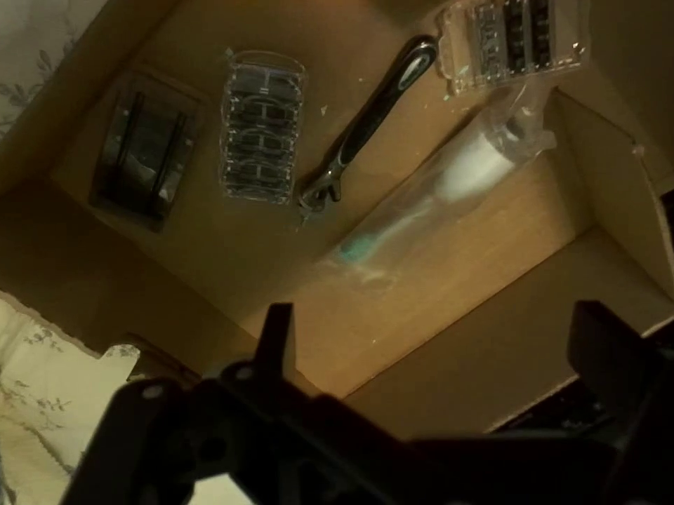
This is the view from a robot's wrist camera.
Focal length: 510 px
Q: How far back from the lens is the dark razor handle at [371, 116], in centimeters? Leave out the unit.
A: 30.8
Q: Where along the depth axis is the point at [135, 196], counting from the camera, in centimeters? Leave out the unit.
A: 32.2
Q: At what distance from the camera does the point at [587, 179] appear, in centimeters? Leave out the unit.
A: 31.5
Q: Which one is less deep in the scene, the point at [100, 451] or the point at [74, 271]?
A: point at [100, 451]
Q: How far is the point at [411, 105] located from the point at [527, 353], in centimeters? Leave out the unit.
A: 16.7
